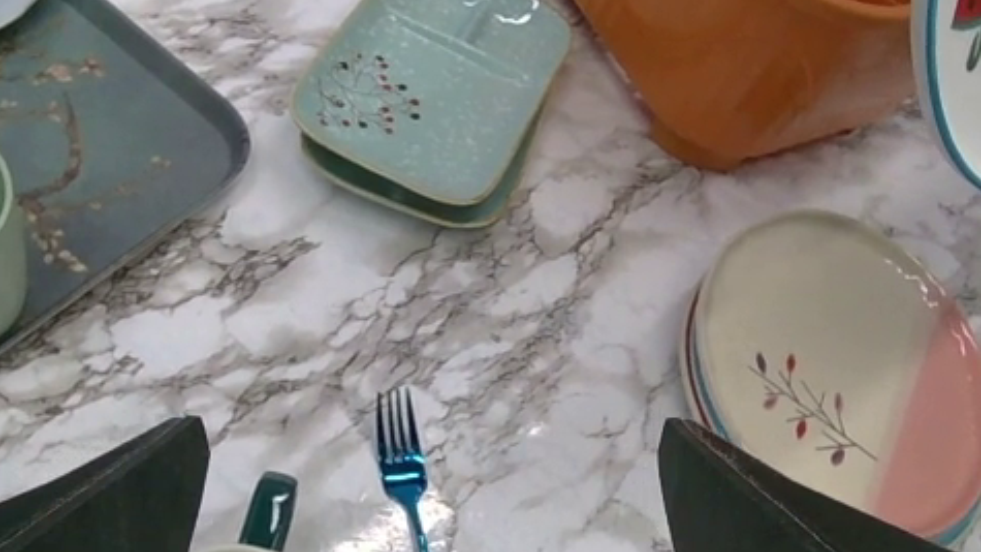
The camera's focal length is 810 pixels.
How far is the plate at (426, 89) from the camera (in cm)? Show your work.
Actual size ≈ 13.6 cm
Edges: (342, 27), (529, 124)
Size in pixels = √((529 - 342)² + (124 - 27)²) = 211 px
Distance = focal length × actual size / size in pixels = 810 × 13.6 / 211 = 52.2 cm
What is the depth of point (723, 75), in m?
0.51
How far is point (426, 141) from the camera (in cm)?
50.4
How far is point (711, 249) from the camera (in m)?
0.56
